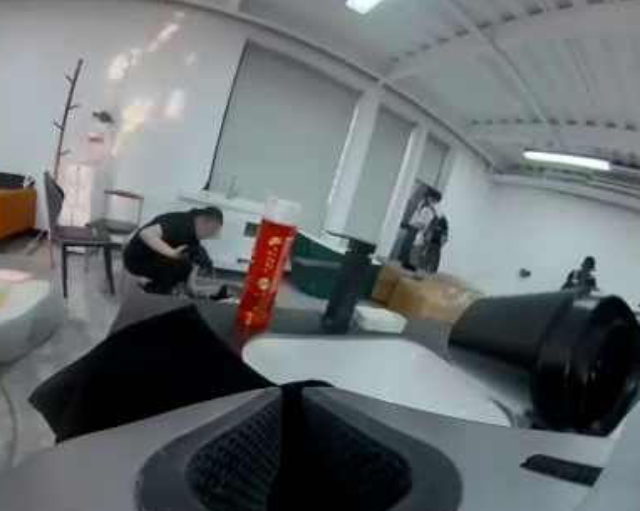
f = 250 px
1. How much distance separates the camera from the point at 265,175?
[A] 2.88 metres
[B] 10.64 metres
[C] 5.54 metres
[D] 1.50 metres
[A] 2.88 metres
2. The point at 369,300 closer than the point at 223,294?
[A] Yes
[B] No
[B] No
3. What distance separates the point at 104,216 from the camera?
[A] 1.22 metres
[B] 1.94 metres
[B] 1.94 metres
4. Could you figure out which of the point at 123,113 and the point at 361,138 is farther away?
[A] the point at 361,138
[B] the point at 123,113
[A] the point at 361,138
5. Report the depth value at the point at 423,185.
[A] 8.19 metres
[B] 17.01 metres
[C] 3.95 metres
[C] 3.95 metres
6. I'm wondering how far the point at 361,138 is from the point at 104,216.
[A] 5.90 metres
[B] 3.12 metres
[B] 3.12 metres
